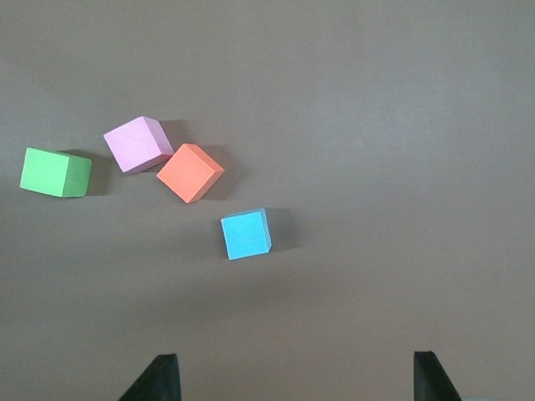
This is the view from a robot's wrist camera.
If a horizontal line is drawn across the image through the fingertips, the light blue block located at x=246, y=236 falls above it.
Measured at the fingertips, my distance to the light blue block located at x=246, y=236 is 0.423 m.
